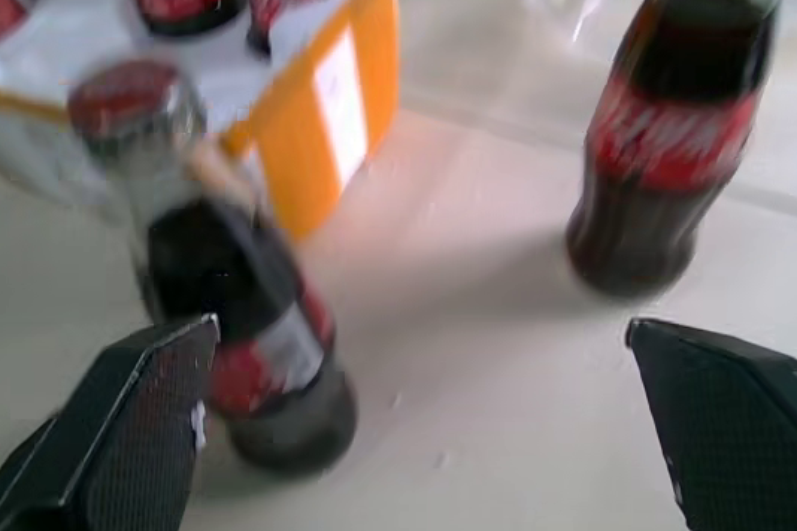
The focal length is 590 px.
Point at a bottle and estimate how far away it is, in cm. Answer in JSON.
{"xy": [670, 124], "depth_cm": 20.3}
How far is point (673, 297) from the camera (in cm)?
26.8
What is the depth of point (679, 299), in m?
0.267
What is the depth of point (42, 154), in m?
0.301
